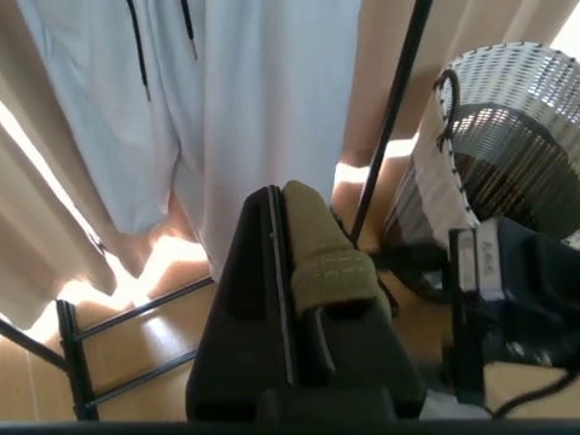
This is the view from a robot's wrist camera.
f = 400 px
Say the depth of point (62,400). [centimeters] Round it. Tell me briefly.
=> Looking through the camera, point (62,400) is about 83cm away.
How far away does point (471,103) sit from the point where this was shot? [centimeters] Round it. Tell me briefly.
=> The distance from the camera to point (471,103) is 82cm.
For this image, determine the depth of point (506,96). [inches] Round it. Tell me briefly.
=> From the lens, point (506,96) is about 33in away.
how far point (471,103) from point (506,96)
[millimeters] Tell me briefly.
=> The vector from point (471,103) to point (506,96) has a length of 76mm.
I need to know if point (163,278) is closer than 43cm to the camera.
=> nope
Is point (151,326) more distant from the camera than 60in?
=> nope
